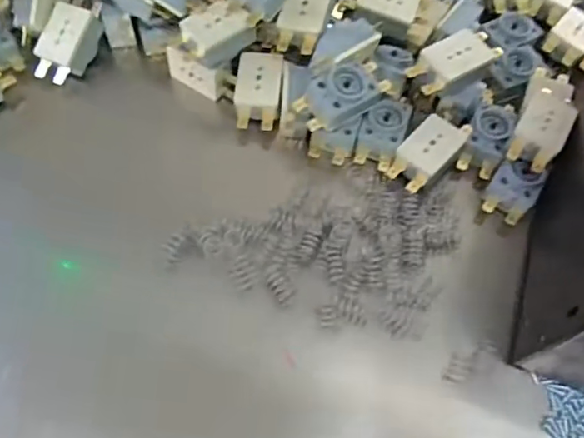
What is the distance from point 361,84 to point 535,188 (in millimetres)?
117

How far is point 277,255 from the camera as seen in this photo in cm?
29.9

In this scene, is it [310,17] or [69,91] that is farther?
[69,91]

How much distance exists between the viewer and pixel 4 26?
35.7 centimetres

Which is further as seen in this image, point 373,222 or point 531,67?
point 531,67

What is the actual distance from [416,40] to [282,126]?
0.364 feet

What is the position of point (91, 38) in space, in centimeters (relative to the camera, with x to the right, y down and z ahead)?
(-12.8, -11.5, 35.2)

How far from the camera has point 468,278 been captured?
1.054 feet

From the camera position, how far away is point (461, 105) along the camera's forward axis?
13.47 inches

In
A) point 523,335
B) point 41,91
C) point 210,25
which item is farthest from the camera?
point 41,91

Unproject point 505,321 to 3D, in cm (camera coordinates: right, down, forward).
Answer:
(11.7, 5.6, 30.3)

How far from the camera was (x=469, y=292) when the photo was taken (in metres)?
0.32

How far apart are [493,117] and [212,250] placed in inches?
7.49

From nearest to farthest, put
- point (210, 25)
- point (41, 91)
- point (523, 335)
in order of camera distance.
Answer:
point (523, 335) < point (210, 25) < point (41, 91)

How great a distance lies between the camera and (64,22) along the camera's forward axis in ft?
1.14

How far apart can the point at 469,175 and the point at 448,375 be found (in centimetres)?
12.9

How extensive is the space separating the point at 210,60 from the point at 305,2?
67mm

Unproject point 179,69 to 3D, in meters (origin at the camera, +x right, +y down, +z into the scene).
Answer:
(-0.072, -0.095, 0.352)

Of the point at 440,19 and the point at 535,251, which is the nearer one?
the point at 535,251

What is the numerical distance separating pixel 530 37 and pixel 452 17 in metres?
0.06

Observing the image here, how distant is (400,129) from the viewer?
0.33 meters

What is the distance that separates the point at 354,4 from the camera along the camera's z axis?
35.3 centimetres

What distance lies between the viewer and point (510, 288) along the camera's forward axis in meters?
0.31
